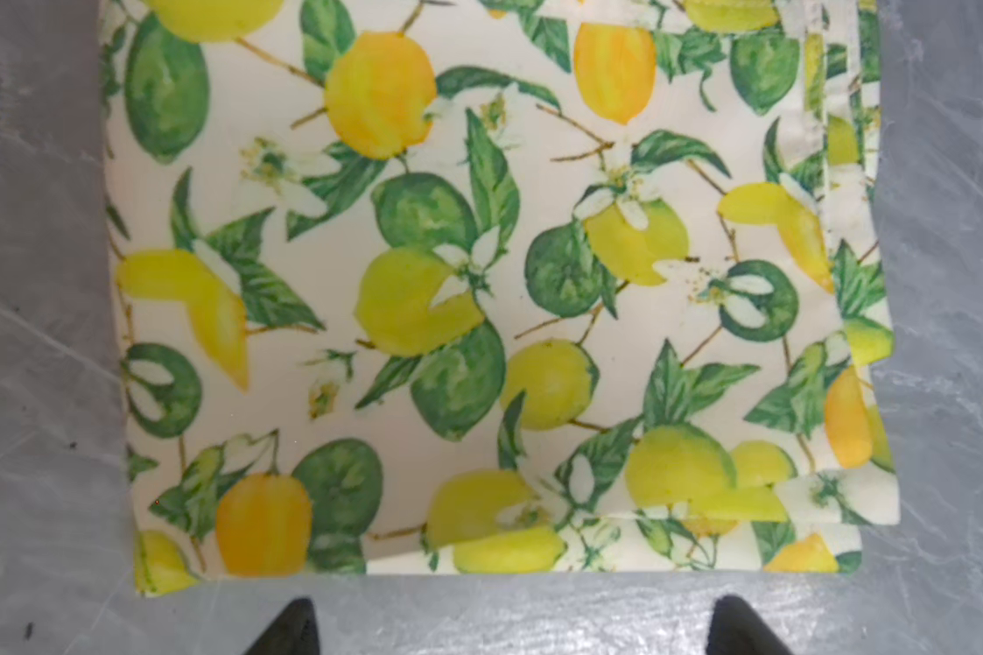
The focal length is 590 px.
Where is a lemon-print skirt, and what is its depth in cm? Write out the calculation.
Location: (489, 27)
Endpoints: (108, 187), (876, 164)
Span in pixels = sqrt((876 - 108)^2 + (187 - 164)^2) = 768 px
Physical span: about 18.2 cm
Distance from the camera = focal length * physical span / span in pixels = 590 * 18.2 / 768 = 14.0 cm
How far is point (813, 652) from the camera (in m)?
0.167
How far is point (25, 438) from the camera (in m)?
0.142
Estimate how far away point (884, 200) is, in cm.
16.7
